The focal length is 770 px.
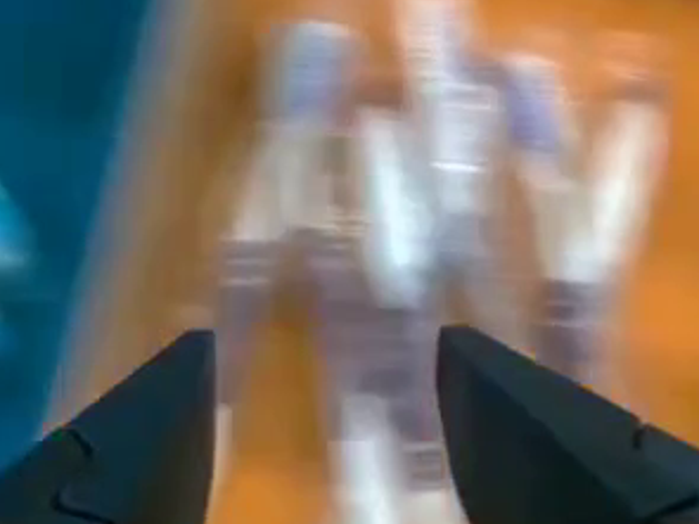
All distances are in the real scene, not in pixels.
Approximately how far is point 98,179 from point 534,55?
134 mm

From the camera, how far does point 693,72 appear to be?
22.5 cm

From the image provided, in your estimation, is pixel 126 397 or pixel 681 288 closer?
pixel 126 397

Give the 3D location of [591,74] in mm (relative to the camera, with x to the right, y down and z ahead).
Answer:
(67, -52, 219)

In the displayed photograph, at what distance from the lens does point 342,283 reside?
0.218 m

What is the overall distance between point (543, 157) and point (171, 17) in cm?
10.8

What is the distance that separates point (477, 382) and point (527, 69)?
146 millimetres

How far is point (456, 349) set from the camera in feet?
0.329

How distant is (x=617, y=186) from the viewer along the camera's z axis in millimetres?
219

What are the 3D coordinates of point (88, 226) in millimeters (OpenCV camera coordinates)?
(-81, -11, 230)

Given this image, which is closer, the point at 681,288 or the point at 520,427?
the point at 520,427

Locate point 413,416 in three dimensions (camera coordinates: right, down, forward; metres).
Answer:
(0.016, 0.041, 0.210)

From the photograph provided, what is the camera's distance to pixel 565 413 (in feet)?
0.262

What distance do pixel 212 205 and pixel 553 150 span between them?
10.0 centimetres

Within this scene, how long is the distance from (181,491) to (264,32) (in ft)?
0.579

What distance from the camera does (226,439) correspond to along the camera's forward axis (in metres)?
0.222

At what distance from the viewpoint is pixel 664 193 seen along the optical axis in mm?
222

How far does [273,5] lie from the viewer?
0.227 metres

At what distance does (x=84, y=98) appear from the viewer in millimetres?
234

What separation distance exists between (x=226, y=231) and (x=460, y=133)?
75 mm

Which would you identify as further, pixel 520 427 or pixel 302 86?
pixel 302 86
